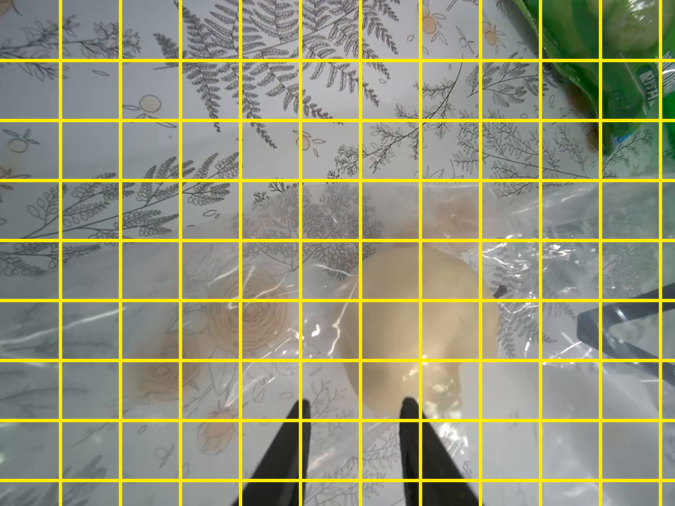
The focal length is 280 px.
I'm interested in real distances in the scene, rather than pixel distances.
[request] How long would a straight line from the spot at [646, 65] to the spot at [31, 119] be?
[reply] 0.355 metres
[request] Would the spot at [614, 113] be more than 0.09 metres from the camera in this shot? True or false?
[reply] true
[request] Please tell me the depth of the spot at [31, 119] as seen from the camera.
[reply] 0.125 metres
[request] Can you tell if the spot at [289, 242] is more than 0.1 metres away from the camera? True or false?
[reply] true
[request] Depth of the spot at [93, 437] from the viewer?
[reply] 0.128 metres
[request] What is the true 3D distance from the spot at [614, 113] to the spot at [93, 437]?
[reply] 0.388 metres
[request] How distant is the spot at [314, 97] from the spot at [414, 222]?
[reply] 0.094 metres
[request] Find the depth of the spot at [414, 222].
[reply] 0.184 metres
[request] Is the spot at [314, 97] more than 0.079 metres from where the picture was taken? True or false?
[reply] true
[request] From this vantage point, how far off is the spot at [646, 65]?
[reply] 0.186 metres
